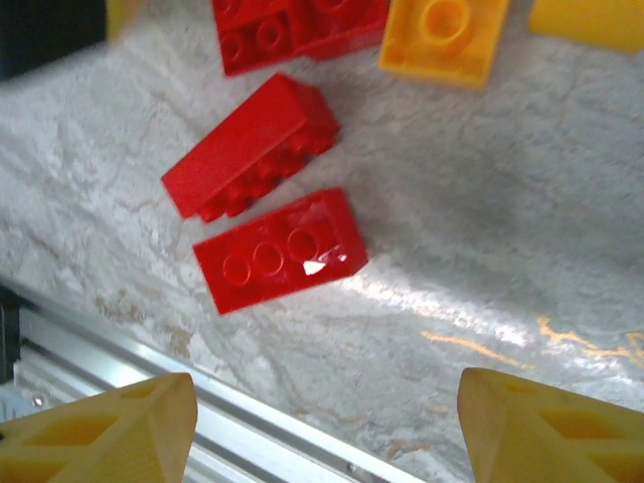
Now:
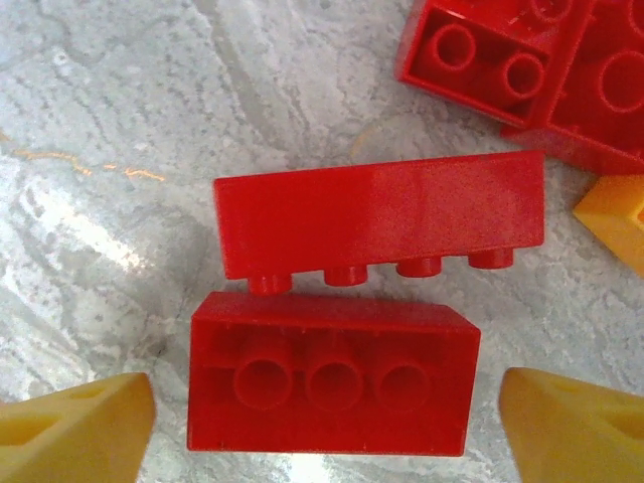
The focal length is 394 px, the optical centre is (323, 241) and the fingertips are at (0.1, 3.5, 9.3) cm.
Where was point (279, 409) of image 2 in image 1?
[250, 281]
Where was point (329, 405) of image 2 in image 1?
[268, 269]
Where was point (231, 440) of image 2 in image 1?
[235, 304]
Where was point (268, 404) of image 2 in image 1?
[244, 280]
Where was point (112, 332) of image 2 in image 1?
[197, 280]
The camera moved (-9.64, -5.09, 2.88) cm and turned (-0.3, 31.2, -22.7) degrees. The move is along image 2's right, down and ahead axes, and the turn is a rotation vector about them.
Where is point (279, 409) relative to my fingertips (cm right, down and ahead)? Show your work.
Match in image 1: (250, 281)
Lens distortion: small
Corrected for the turn = (250, 281) rotated by (0.3, -31.2, 22.7) degrees = (-35, 198)
Parallax in x = -35 - 279 = -314 px
Pixels from centre = -35 - 323 = -358 px
Depth = (focal length * move right - pixels from centre * move ahead) / parallax = (394 * (-9.64) - (-358) * 2.88) / (-314) = (-3798.16 - (-1031.04)) / (-314) = -2767.12 / (-314) = 8.8 cm
Right of the camera = (x - centre x) * depth / focal length = (279 - 323) * 8.8 / 394 = -1.0 cm
Down from the camera = (y - centre y) * depth / focal length = (409 - 241) * 8.8 / 394 = 3.8 cm
Offset = (right, down, depth) - fingertips = (-1.0, 3.8, 8.8) - (0.1, 3.5, 9.3) = (-1.1, 0.3, -0.5) cm
Between the fingers? yes
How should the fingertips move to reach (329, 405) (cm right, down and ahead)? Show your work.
Match in image 1: (268, 269)
Lens distortion: small
Corrected for the turn = (268, 269) rotated by (0.3, -31.2, 22.7) degrees = (0, 193)
Parallax in x = 0 - 329 = -329 px
Pixels from centre = 0 - 323 = -323 px
Depth = (focal length * move right - pixels from centre * move ahead) / parallax = (394 * (-9.64) - (-323) * 2.88) / (-329) = (-3798.16 - (-930.24)) / (-329) = -2867.92 / (-329) = 8.7 cm
Right of the camera = (x - centre x) * depth / focal length = (329 - 323) * 8.7 / 394 = 0.1 cm
Down from the camera = (y - centre y) * depth / focal length = (405 - 241) * 8.7 / 394 = 3.6 cm
Offset = (right, down, depth) - fingertips = (0.1, 3.6, 8.7) - (0.1, 3.5, 9.3) = (0.0, 0.1, -0.6) cm
Between the fingers? yes
